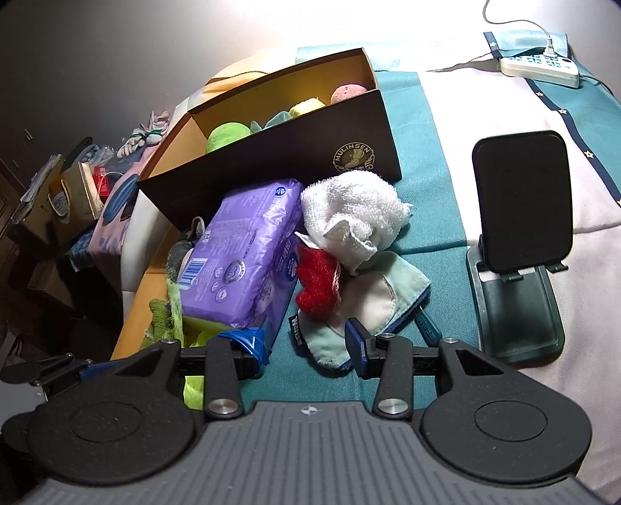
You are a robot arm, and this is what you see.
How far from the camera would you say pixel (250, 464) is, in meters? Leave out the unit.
0.040

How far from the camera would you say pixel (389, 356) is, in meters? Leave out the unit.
0.082

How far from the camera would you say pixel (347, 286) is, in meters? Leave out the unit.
0.243

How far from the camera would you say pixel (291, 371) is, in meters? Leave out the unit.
0.224

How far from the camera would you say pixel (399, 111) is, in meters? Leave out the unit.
0.396

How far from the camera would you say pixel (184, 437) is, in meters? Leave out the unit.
0.044

